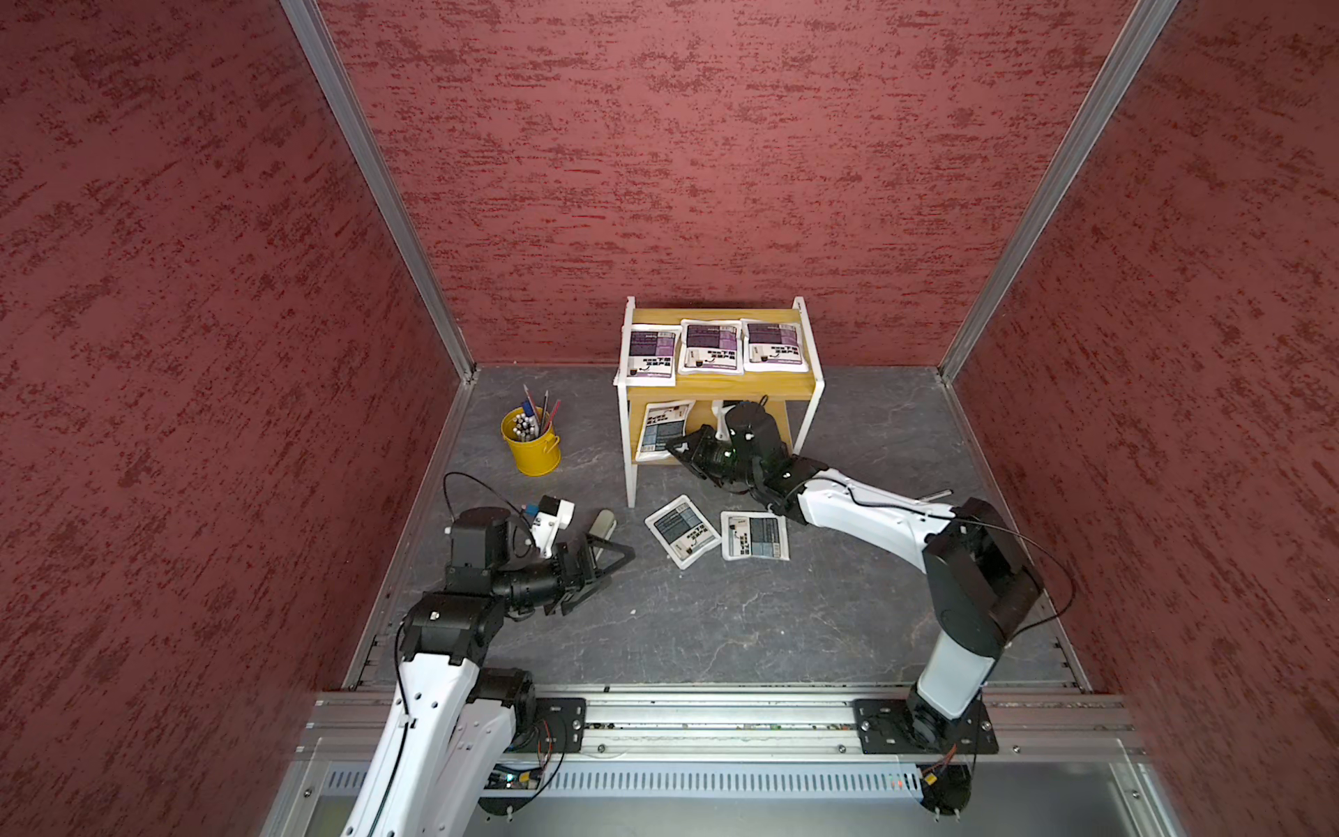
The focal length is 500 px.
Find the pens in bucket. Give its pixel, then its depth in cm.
(526, 425), 90.2 cm
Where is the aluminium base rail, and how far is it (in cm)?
(622, 727), 76.6 cm
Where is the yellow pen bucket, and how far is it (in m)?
(541, 455), 0.997 m
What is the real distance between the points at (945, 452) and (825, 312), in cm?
40.1
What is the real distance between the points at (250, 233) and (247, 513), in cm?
35.9
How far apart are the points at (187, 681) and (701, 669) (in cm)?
64.3
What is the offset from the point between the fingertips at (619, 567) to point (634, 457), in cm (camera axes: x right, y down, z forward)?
0.4, -14.1, 15.7
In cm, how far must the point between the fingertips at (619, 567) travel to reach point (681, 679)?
24.1
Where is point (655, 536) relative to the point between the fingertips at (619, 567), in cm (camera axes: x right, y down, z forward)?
3.6, 1.6, 24.6
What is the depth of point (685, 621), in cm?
85.7
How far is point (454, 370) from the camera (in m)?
1.235
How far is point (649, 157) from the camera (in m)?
0.877
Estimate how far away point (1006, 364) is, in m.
1.059
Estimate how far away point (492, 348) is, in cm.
123.3
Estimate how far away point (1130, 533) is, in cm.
76.8
